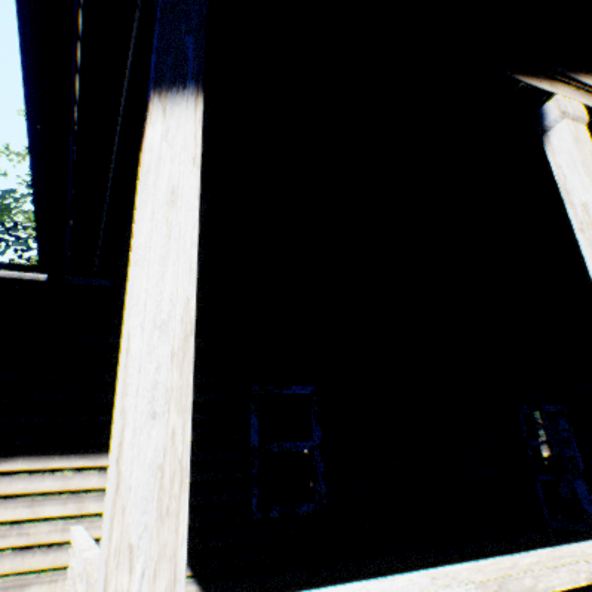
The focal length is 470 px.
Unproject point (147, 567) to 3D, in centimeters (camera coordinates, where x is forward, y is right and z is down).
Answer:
(124, -36, 64)

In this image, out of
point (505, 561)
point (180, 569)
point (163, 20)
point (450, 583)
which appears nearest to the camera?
point (180, 569)

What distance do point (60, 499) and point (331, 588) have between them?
16.2 ft

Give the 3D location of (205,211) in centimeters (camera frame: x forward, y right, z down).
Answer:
(406, -79, -76)

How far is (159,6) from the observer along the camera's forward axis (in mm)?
1912

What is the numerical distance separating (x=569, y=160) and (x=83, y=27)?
2.89 metres

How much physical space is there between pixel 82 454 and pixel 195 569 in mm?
1820

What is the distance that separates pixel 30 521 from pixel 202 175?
166 inches

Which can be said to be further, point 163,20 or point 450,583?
point 163,20

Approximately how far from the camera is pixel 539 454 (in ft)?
92.3

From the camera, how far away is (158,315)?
1.44 m

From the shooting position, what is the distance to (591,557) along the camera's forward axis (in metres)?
1.85

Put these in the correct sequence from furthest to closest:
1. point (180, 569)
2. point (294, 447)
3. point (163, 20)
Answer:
point (294, 447) > point (163, 20) > point (180, 569)

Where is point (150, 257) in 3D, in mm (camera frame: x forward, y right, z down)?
(1488, -457, -133)

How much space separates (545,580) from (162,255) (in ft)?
5.59

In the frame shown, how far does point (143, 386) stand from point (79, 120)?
2280 millimetres

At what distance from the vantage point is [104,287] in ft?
17.0

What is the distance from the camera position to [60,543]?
536 centimetres

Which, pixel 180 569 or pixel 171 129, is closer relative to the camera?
pixel 180 569

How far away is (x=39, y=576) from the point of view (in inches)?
205

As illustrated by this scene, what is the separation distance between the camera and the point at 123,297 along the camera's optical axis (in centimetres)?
588

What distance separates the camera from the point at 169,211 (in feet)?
5.14

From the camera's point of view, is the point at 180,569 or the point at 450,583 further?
the point at 450,583
